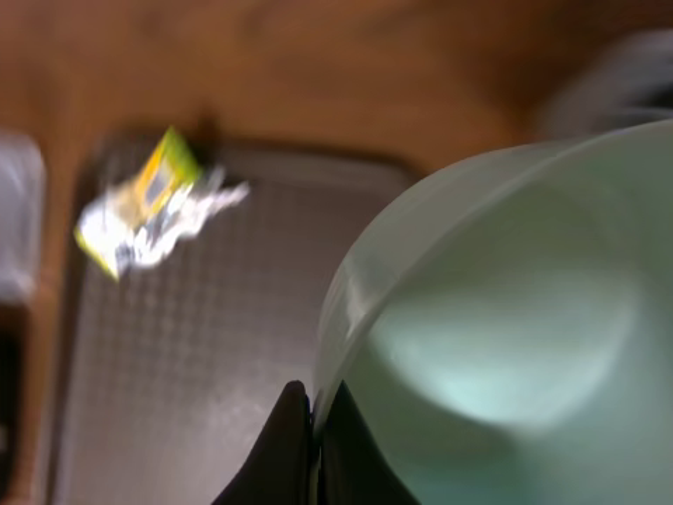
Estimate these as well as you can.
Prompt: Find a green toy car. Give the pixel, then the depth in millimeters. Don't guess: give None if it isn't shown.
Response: None

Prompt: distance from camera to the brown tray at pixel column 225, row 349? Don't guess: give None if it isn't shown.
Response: 376mm

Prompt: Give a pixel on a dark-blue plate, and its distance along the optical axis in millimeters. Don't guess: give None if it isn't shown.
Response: None

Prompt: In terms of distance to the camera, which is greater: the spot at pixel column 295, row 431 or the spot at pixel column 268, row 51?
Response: the spot at pixel column 268, row 51

